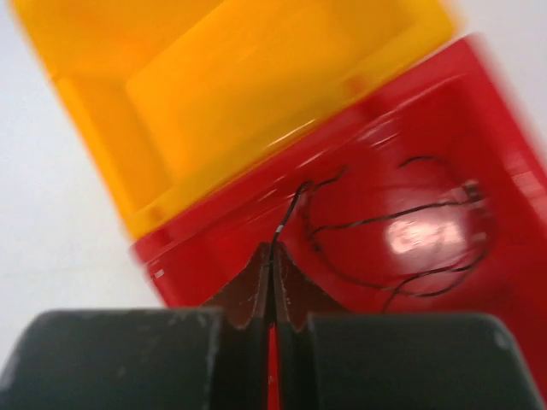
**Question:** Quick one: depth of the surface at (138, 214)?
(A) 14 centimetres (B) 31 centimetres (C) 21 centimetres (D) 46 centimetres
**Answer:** (A) 14 centimetres

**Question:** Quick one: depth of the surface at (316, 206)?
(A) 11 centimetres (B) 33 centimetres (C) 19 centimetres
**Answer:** (C) 19 centimetres

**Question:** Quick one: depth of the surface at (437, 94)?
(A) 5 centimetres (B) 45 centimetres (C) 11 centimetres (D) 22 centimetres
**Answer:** (C) 11 centimetres

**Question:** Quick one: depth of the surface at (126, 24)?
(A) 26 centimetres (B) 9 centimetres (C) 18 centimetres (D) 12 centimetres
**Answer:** (C) 18 centimetres

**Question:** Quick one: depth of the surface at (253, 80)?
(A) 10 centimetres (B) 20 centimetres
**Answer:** (B) 20 centimetres

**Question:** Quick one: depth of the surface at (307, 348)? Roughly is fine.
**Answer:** 3 centimetres

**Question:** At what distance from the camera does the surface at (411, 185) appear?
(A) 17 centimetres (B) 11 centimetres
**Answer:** (A) 17 centimetres

